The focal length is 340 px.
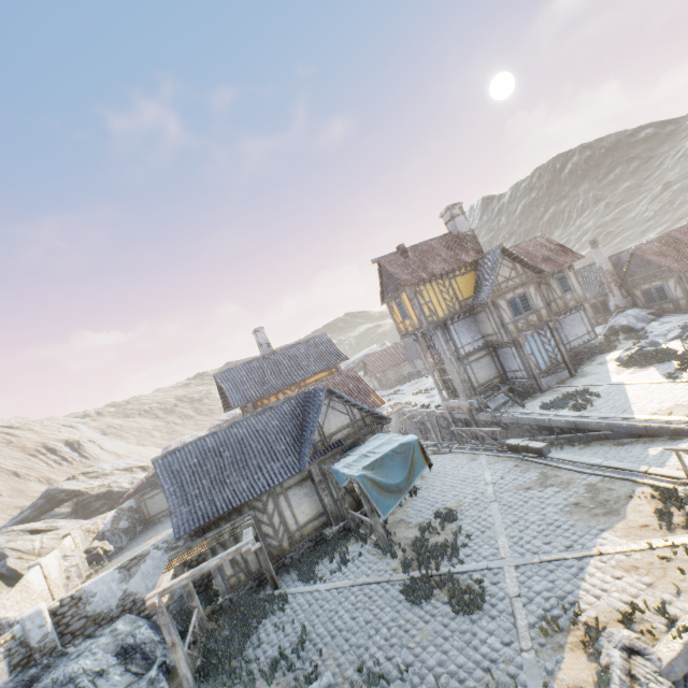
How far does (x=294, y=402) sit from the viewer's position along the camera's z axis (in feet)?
59.7

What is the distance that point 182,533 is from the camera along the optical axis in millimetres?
13008

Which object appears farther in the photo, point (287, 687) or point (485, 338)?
point (485, 338)

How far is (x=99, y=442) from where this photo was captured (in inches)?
2778

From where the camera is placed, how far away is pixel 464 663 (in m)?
7.52

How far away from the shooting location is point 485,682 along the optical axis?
6.98m

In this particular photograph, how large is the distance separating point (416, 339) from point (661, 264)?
65.7 feet

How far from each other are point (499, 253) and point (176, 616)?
25.8 m

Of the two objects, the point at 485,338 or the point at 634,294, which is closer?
the point at 485,338

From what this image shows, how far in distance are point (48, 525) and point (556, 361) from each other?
137 feet

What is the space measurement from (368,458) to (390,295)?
48.6 feet

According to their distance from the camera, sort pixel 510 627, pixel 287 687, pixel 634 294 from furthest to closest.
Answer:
pixel 634 294 → pixel 287 687 → pixel 510 627

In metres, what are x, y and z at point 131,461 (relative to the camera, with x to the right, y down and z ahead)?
(-29.78, 16.51, 48.25)

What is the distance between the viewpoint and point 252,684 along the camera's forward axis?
9258mm

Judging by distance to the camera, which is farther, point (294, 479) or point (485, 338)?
point (485, 338)

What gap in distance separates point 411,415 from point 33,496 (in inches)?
2342

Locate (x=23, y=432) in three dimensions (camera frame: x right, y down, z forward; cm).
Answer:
(-6343, 1753, 6800)

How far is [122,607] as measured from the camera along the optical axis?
46.1 ft

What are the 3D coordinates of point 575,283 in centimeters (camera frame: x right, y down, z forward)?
(1725, -452, 2561)

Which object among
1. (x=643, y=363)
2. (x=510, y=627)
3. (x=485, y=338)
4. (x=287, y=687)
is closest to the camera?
(x=510, y=627)

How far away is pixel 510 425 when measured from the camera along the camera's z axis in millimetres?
21297

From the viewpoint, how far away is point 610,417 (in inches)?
600

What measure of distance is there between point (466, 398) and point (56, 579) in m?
29.3
